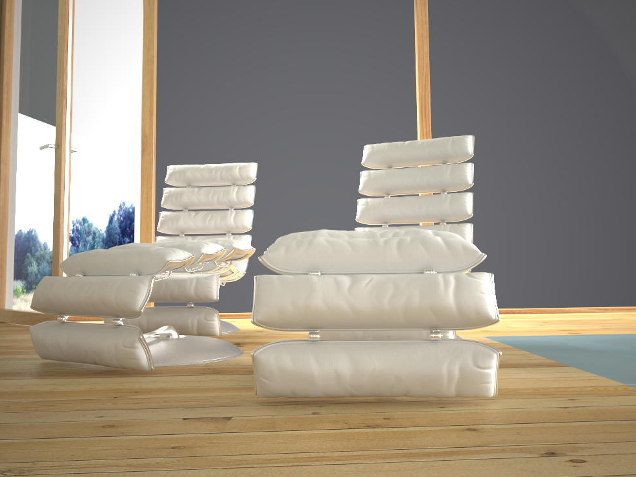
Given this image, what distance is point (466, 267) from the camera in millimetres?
1419

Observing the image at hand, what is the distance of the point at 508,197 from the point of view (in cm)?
397

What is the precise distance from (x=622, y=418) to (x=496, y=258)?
2824mm

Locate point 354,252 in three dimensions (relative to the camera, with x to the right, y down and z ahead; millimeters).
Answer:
(91, 35, 1440)

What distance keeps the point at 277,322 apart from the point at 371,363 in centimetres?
23

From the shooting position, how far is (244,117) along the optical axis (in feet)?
12.8

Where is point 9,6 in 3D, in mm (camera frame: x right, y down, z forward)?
(-2030, -1524, 3748)

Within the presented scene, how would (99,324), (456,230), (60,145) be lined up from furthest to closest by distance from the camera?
1. (60,145)
2. (456,230)
3. (99,324)

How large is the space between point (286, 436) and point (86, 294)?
102 cm

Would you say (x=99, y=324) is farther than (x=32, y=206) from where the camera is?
No

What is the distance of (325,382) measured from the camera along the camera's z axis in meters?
1.30

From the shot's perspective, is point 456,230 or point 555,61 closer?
point 456,230

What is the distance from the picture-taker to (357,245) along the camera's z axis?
4.75ft

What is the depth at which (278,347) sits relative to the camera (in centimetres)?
134

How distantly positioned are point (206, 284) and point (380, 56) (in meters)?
2.22

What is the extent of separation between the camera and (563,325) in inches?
122

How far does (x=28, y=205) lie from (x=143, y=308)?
2.11 m

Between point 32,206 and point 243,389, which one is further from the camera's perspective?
point 32,206

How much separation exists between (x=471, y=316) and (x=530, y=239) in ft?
9.48

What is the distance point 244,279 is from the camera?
3.83 meters

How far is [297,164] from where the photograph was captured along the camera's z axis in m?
3.89

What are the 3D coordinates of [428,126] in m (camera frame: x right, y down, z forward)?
(0.76, -0.77, 3.94)

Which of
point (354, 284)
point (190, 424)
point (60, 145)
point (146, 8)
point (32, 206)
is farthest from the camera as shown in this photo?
point (146, 8)
